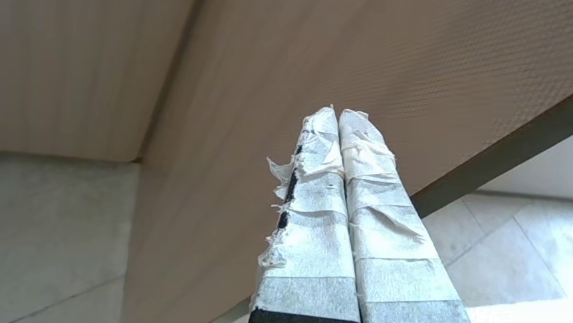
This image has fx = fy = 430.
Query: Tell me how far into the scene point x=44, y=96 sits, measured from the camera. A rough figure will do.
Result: 68 cm.
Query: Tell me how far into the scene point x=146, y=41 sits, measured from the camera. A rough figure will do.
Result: 60 cm.
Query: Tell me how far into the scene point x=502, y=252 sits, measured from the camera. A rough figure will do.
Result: 132 cm.
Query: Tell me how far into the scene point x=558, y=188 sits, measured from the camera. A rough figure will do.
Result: 145 cm.
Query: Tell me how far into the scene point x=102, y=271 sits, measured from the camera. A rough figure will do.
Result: 82 cm.
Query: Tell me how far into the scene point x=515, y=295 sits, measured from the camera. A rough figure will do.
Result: 125 cm.
